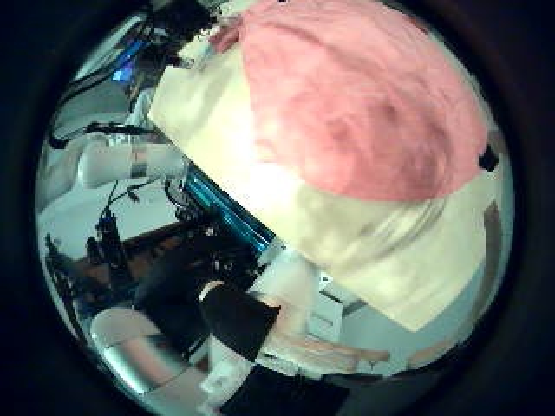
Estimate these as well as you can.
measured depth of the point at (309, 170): 6 in.
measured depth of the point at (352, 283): 6 in.
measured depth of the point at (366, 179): 5 in.
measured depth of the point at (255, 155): 8 in.
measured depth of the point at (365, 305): 28 in.
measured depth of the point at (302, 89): 5 in.
